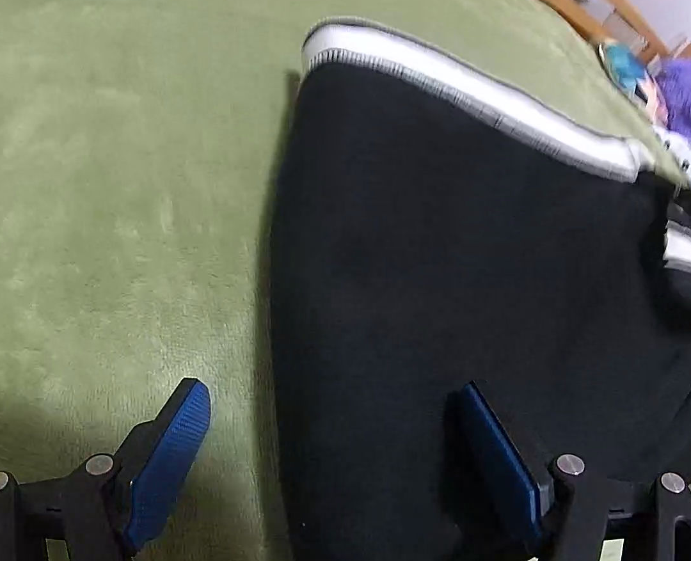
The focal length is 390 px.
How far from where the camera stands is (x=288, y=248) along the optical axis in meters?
0.132

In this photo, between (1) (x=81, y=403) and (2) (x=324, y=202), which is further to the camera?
(2) (x=324, y=202)

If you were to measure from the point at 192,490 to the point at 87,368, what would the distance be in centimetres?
4.6

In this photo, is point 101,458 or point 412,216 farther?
point 412,216

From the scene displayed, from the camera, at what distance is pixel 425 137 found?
0.564 ft

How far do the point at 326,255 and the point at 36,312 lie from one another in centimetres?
9.9

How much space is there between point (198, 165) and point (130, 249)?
1.88 inches

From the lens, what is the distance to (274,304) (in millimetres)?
125

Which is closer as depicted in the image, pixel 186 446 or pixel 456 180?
pixel 186 446

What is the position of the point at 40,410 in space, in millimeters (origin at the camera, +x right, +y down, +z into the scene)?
(-86, 37, 82)

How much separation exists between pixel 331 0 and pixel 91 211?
288mm

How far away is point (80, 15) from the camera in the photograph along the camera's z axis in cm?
16.5

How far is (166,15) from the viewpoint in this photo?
19.1 cm

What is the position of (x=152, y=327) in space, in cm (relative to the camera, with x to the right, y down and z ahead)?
(-5.9, 1.4, 10.9)

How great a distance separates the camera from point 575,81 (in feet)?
1.800

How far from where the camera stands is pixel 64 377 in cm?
9.0

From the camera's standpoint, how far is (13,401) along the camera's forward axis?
79 millimetres
